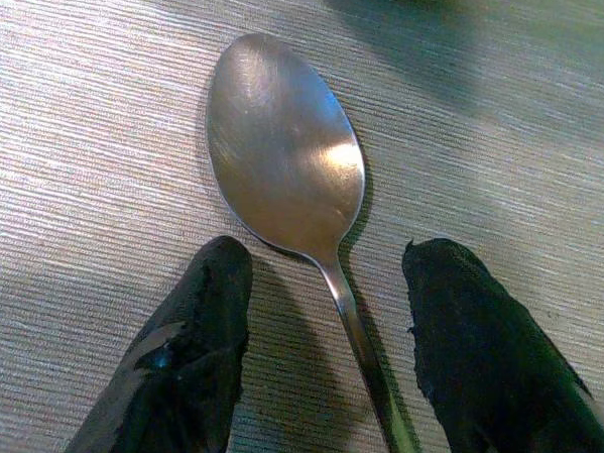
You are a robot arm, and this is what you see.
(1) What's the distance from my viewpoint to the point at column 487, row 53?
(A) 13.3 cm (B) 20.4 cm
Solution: A
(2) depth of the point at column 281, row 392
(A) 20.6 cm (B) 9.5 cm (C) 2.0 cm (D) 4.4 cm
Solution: B
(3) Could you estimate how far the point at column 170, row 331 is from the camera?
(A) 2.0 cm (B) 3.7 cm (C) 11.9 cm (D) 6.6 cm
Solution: D
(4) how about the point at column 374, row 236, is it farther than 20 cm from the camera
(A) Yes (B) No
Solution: B
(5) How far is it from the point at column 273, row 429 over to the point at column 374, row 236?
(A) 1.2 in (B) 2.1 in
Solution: B
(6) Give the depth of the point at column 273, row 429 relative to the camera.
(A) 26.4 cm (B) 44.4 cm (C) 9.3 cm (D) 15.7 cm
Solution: C
